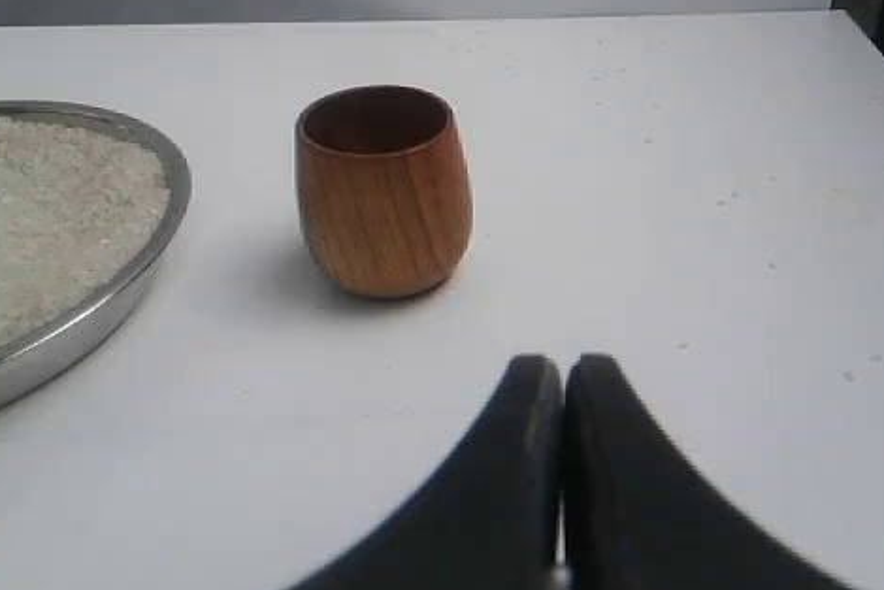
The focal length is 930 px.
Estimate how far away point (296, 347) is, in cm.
39.0
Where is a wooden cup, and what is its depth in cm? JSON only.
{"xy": [381, 164], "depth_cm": 37.2}
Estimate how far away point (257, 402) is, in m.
0.36
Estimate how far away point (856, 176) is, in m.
0.51
